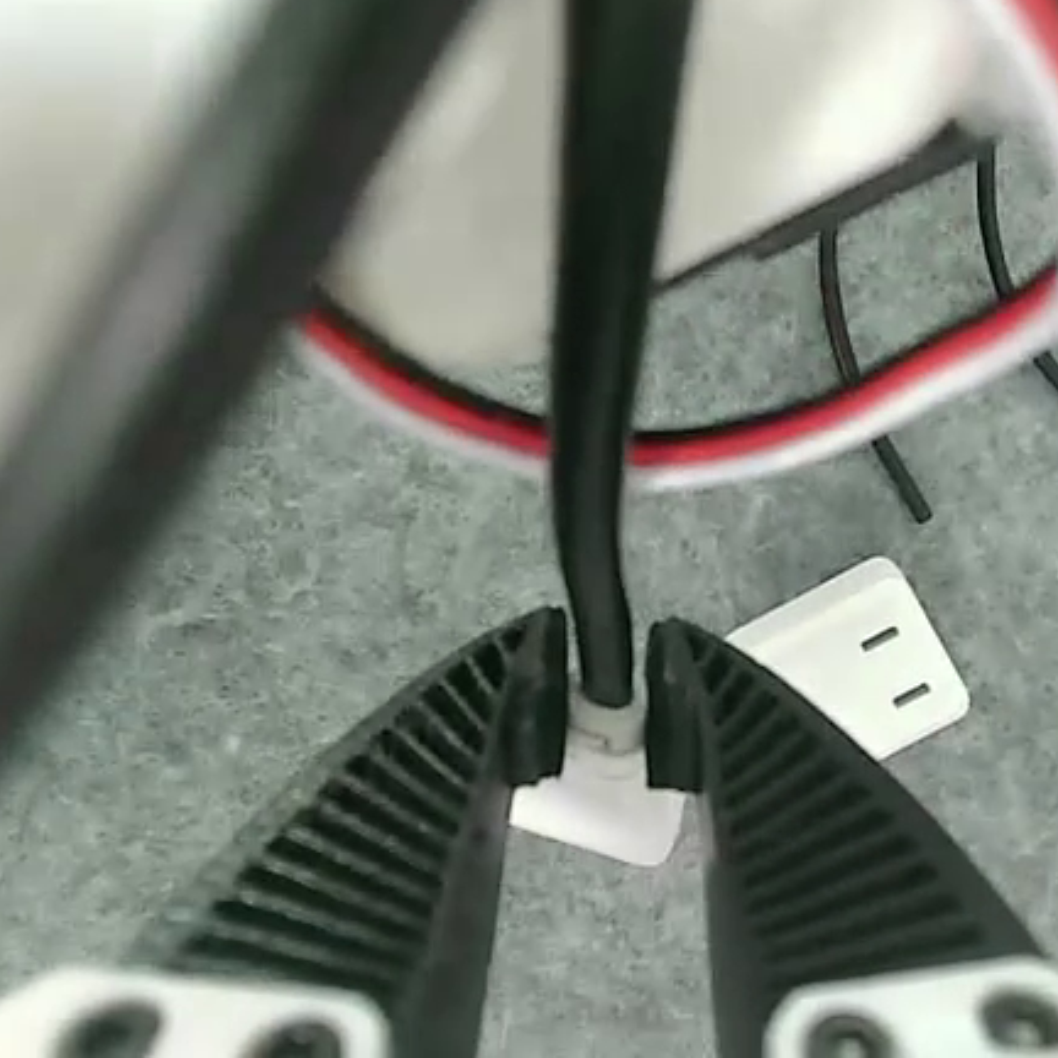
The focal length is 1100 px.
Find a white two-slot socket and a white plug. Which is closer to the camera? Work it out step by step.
White two-slot socket: at (863, 652), depth ≈ 21.8 cm
White plug: at (589, 814), depth ≈ 13.2 cm
Comparison: 13.2 < 21.8
Closer: white plug
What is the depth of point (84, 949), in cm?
20.8
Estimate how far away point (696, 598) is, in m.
0.218
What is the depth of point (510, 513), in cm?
21.3
